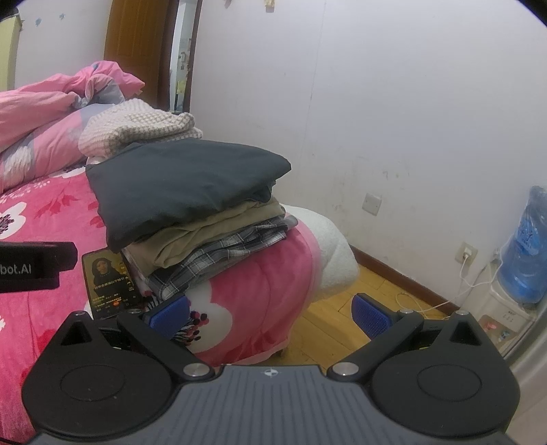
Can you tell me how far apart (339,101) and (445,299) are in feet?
4.49

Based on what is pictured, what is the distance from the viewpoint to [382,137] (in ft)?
3.92

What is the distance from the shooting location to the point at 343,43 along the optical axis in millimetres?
1041

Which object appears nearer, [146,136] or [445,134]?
[146,136]

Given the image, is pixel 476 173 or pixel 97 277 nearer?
pixel 97 277

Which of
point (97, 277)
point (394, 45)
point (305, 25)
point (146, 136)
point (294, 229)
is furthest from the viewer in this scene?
point (305, 25)

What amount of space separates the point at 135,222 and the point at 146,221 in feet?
0.05

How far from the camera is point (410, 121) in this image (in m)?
1.07

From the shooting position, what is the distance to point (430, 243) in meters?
1.28

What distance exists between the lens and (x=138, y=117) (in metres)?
0.49

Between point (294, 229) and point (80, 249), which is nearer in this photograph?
point (80, 249)

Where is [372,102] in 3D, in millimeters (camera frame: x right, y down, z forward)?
(521, -702, 1133)

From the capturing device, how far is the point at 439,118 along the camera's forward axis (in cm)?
97.9

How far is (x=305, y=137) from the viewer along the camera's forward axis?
1438mm

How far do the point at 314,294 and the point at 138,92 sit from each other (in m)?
1.18

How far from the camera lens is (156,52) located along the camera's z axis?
180.3 centimetres

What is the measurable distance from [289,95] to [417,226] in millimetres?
1065

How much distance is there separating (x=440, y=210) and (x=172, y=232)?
1356 millimetres

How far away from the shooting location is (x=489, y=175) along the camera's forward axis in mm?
944

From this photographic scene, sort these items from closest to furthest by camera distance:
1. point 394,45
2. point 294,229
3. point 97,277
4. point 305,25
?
point 97,277 → point 294,229 → point 394,45 → point 305,25

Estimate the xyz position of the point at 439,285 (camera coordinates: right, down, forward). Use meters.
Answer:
(1.047, 0.302, 1.344)

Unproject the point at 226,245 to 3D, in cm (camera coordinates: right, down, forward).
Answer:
(-7.7, 1.4, 42.5)

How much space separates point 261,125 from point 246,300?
1.38 meters
